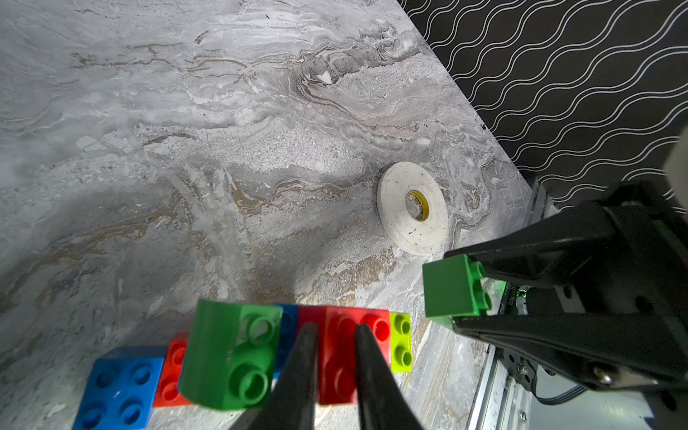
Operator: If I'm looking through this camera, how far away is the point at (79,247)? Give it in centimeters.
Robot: 16.5 cm
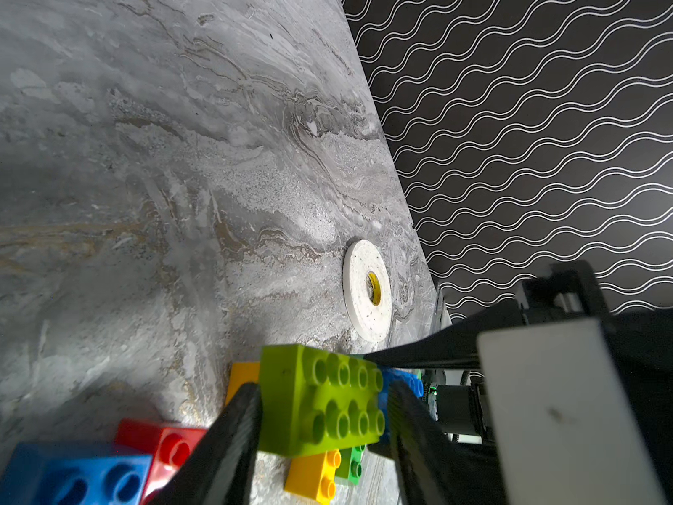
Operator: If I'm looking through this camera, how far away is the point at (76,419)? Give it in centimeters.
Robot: 11.8 cm
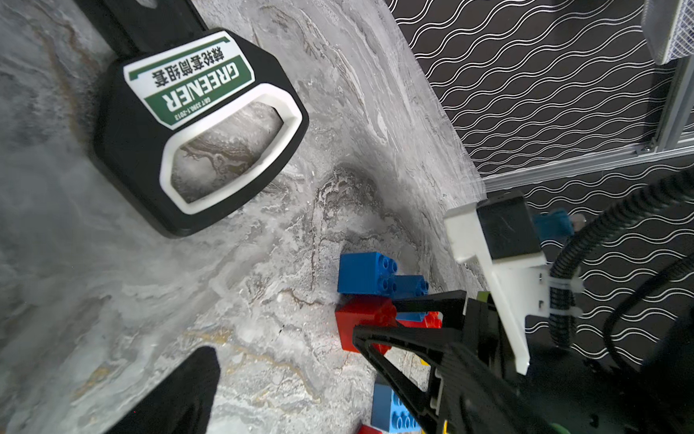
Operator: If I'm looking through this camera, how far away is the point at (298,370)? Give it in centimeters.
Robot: 18.7 cm
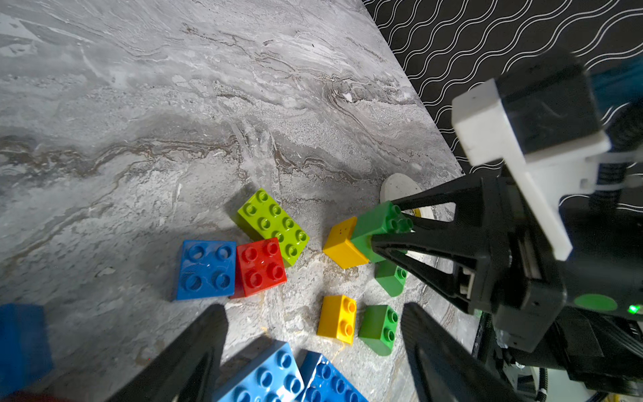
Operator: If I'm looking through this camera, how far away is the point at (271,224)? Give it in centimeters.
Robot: 19.1 cm
